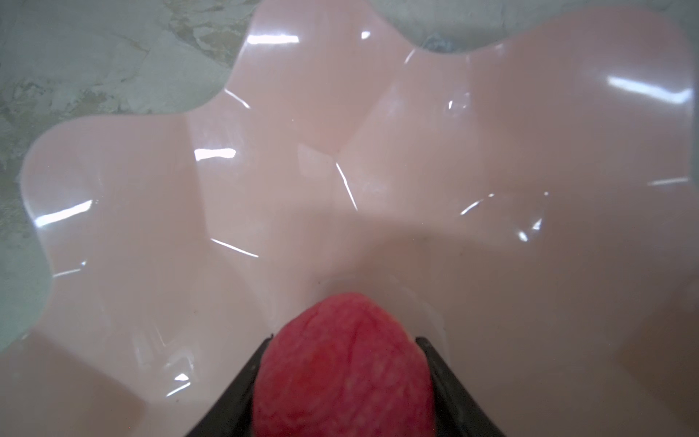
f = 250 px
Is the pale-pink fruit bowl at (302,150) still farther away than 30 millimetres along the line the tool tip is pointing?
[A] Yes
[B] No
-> A
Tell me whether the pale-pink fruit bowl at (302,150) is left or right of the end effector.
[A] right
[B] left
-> B
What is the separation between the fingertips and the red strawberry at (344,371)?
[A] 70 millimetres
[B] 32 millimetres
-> B
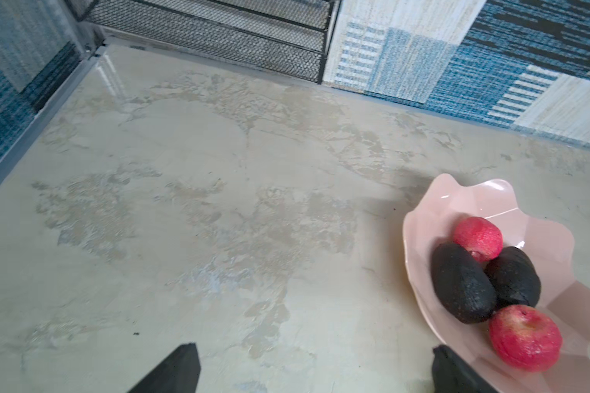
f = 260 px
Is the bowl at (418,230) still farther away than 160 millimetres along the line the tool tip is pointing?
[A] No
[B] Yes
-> B
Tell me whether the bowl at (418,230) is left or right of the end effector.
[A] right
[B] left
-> A
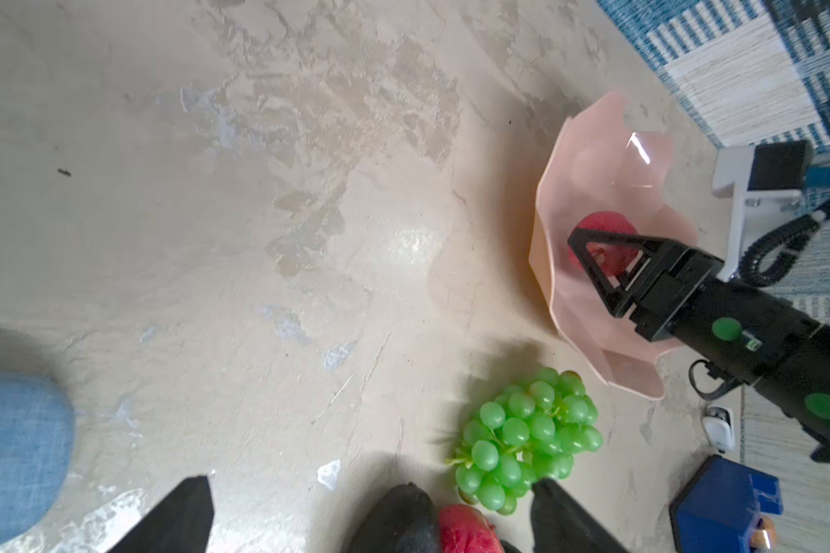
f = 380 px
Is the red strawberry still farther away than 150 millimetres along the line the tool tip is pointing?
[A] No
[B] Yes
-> B
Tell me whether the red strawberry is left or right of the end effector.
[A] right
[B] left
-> A
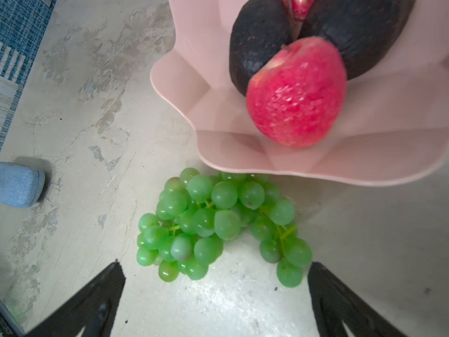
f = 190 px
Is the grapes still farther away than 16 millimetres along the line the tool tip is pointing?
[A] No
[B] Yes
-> B
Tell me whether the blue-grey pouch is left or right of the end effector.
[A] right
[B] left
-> B
